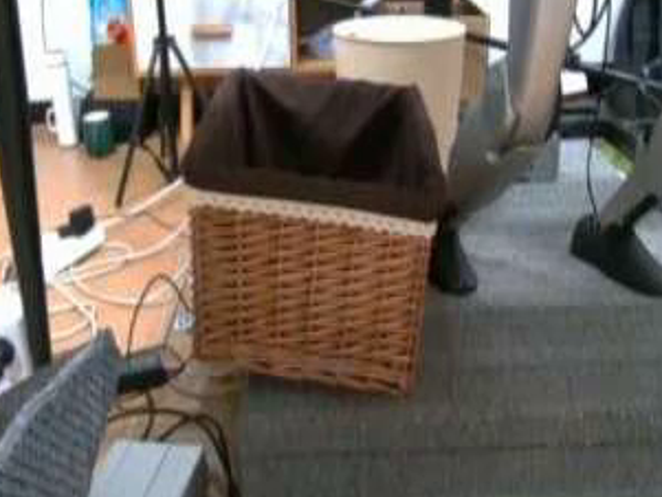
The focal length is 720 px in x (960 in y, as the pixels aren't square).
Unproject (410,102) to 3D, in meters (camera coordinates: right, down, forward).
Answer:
(0.127, -0.174, 1.154)

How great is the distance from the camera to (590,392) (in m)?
0.919

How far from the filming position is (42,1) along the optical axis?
2.462 m

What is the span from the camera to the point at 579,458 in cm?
88.9

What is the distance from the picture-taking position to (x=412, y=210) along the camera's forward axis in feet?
2.803

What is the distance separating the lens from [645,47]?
220.0cm

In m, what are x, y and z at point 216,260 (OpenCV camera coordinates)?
(-0.141, 0.012, 0.880)

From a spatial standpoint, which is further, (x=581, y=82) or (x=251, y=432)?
(x=581, y=82)

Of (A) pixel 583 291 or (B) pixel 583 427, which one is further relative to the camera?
(A) pixel 583 291

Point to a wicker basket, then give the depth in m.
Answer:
(311, 260), 0.873 m

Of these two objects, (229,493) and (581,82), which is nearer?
(229,493)

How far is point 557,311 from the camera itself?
1.093m

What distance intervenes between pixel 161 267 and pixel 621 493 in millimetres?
1034

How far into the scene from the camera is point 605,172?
161.9 centimetres

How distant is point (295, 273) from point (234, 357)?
0.124m

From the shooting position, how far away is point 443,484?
0.898 m

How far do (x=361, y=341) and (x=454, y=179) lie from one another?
0.291m

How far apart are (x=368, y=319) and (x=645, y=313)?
475 mm
